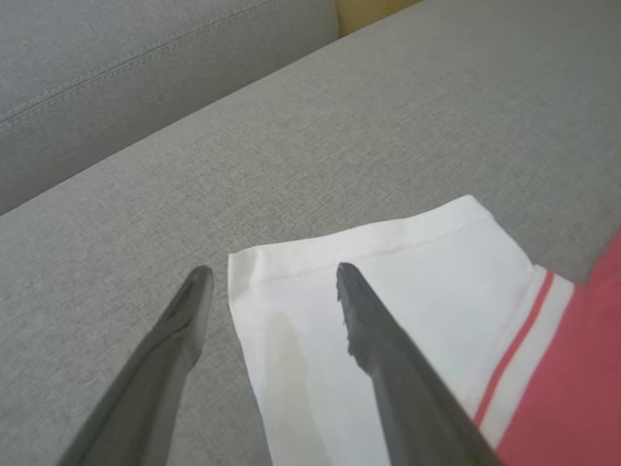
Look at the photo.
the surface at (x=586, y=361) depth (from camera):
139 mm.
the surface at (x=370, y=356) observed depth:
78 mm.
the surface at (x=451, y=28) depth:
282 mm.
depth diff the surface at (x=42, y=18) - the surface at (x=257, y=353):
116 mm.
